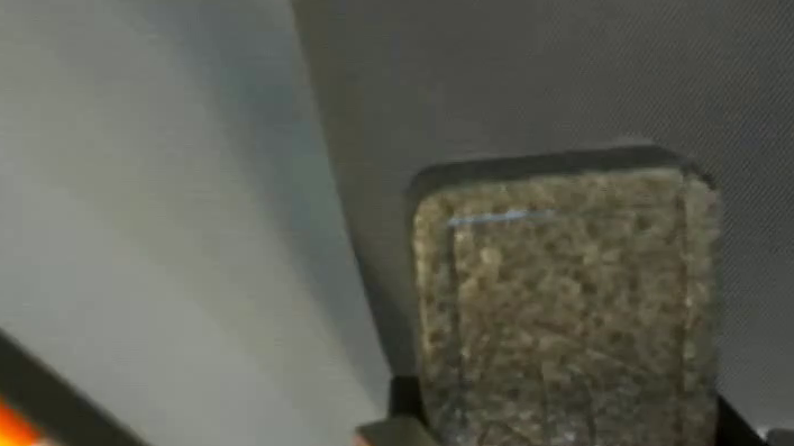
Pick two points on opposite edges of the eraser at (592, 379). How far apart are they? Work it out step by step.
Real span ≈ 5.0 cm
Endpoints: (419, 379), (715, 379)
Apparent span = 715 − 419 = 296 px
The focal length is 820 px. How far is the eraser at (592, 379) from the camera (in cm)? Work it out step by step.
Depth = focal length × real span ÷ apparent span = 820 × 5.0 ÷ 296 = 13.9 cm
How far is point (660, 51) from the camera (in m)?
0.28
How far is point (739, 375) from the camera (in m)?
0.34
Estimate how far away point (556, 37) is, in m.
0.29
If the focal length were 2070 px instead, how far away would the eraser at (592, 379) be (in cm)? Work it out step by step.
Depth = focal length × real span ÷ apparent span = 2070 × 5.0 ÷ 296 = 35.0 cm
